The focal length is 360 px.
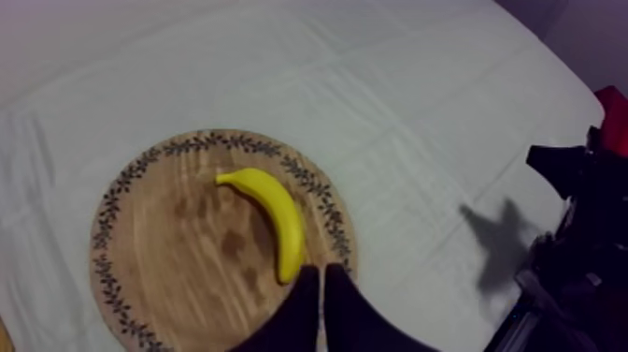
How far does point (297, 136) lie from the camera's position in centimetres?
50.8

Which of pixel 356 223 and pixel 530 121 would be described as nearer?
pixel 356 223

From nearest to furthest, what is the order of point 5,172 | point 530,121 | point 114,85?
point 5,172, point 114,85, point 530,121

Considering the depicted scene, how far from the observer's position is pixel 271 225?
1.422ft

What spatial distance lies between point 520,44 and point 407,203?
63.5 centimetres

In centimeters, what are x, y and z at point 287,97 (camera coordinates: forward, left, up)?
(54.3, 4.0, 12.4)

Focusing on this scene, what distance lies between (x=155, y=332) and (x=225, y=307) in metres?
0.086

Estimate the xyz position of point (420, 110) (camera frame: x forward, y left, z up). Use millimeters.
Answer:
(574, -176, 114)

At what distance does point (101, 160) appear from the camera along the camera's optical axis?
1.450 feet

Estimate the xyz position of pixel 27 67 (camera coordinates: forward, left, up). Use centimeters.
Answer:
(48.6, 52.5, 20.4)

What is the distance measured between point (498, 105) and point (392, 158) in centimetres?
28.9

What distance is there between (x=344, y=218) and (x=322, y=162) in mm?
90

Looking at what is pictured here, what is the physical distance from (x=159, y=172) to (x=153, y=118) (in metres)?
0.100

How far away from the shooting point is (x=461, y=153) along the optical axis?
0.541m

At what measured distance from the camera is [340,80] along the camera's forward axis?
58.2 cm

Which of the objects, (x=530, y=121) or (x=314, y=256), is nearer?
(x=314, y=256)

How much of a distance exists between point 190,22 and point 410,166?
0.460 metres

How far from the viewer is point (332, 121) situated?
20.96 inches

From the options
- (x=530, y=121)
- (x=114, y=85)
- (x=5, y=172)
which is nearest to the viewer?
(x=5, y=172)

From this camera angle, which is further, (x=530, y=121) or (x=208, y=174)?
(x=530, y=121)

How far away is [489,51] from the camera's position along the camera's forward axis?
2.345 feet

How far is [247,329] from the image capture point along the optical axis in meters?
0.369

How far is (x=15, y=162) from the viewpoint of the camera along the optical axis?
0.410 m
